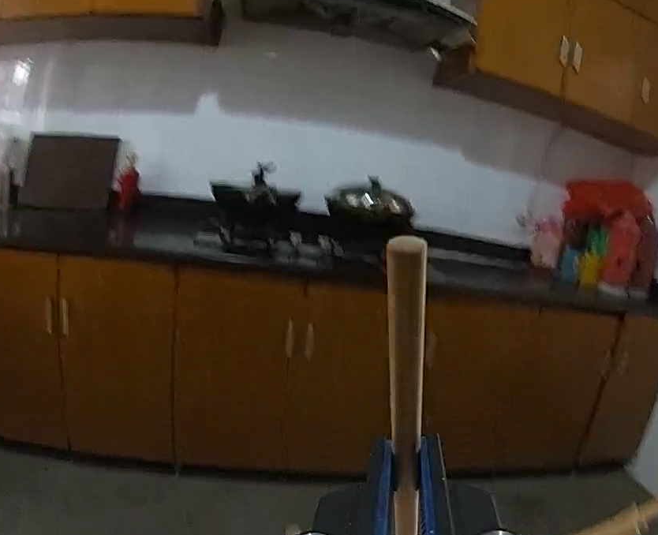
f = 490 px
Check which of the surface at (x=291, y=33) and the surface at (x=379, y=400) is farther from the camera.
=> surface at (x=291, y=33)
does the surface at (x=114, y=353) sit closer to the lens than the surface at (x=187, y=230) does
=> Yes
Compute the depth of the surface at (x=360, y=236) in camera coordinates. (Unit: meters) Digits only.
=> 1.67
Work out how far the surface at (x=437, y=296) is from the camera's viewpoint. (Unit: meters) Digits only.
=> 1.48
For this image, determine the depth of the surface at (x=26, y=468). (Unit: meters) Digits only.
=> 1.33
